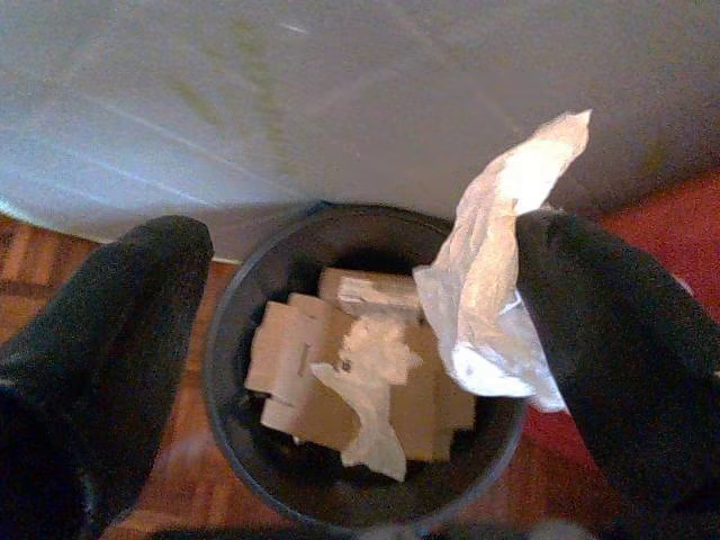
Input: Which one's nearer, point <55, 467> or the bin at <232, 338>?
A. point <55, 467>
B. the bin at <232, 338>
Output: A
Input: Estimate depth: point <18, 44>.
A. 4.8 inches
B. 9.5 inches
Output: B
Input: Can you tell how far point <27, 170> is from the camera?
A. 4.0 inches
B. 36.5 inches
C. 8.4 inches
D. 17.5 inches
Output: D
Input: Tell me whether point <218, 404> is closer to the camera than point <343, 369>.
A. No
B. Yes
Output: B
